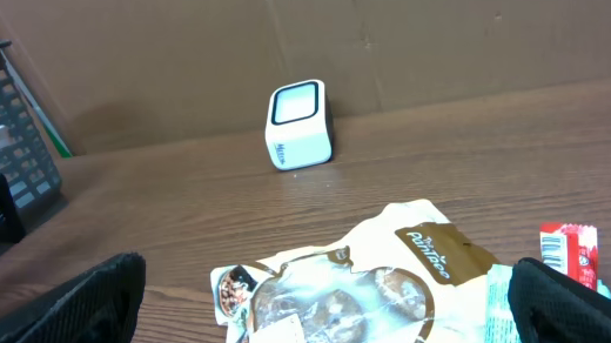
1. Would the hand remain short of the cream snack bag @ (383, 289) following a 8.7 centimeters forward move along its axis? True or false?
true
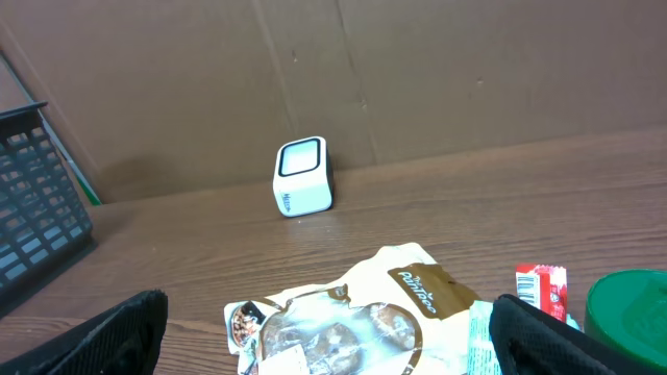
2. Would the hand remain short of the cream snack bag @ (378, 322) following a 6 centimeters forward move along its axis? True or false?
true
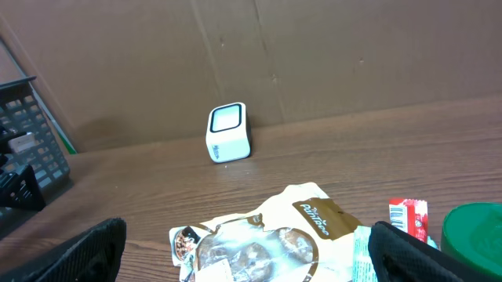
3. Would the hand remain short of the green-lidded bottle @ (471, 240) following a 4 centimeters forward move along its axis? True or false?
true
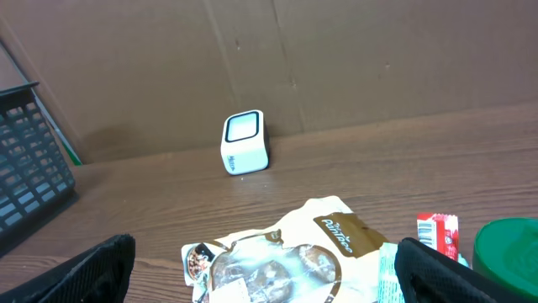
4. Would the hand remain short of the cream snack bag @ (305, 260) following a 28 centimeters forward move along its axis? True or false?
false
